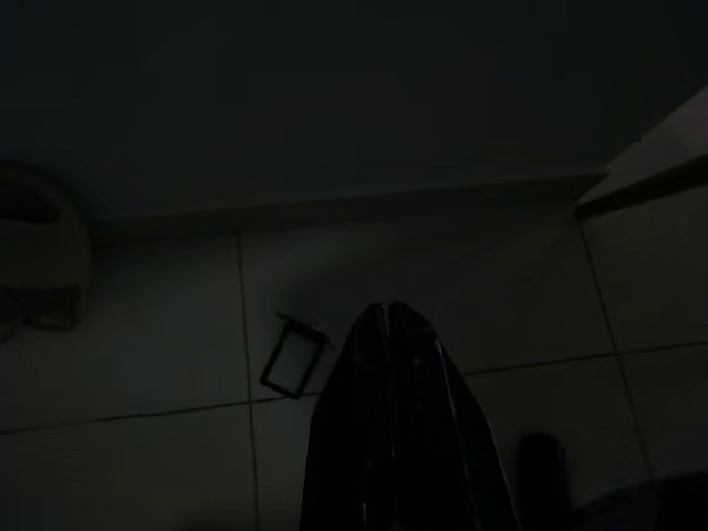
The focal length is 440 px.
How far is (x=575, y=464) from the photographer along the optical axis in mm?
676

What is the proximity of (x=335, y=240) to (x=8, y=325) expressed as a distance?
0.497 metres

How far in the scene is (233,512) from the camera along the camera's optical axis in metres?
0.615

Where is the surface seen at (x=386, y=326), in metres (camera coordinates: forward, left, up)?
(0.087, -0.006, -0.012)

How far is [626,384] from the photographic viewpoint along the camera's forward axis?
0.722 meters

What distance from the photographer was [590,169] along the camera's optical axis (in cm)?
71.2

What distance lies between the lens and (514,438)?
67.5 cm

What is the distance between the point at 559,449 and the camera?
660 millimetres

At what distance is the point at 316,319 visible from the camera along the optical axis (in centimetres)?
69.9

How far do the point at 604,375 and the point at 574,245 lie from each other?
0.227 metres

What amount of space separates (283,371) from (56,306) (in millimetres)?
334

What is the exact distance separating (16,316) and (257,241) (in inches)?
14.04

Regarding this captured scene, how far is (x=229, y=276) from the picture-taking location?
707mm

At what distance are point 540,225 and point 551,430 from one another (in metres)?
0.348

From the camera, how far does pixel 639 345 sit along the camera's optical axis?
745 millimetres

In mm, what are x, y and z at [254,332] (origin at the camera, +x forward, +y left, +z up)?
(683, 155, -100)

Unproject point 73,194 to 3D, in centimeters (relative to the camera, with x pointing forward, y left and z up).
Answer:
(54.8, 35.2, 9.2)
